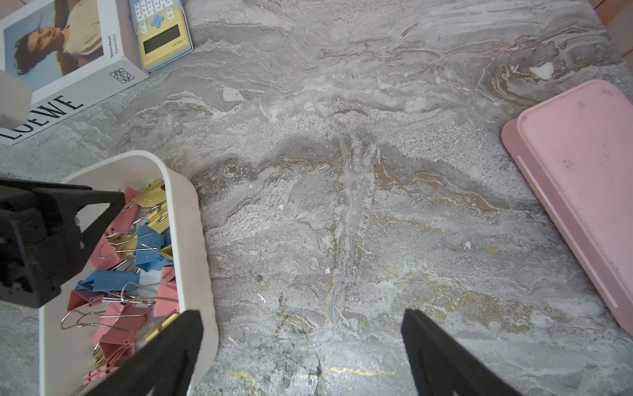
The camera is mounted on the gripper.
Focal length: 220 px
**Question:** What's the front-to-back distance from the surface at [251, 371] to the yellow calculator at [161, 34], relative to the camera? Tell me briefly.
**Answer:** Close to 8.6cm.

**Question:** Find which of the surface at [337, 59] and the surface at [477, 117] lies farther from the camera. Tell me briefly.
**Answer:** The surface at [337, 59], by depth.

**Question:** The yellow calculator at [161, 34] and the surface at [301, 153]: distance? Tell me briefly.
**Answer:** Approximately 27.8cm.

**Question:** Is the surface at [107, 144] located more distant from the camera compared to the surface at [301, 153]? Yes or no?
**Answer:** yes

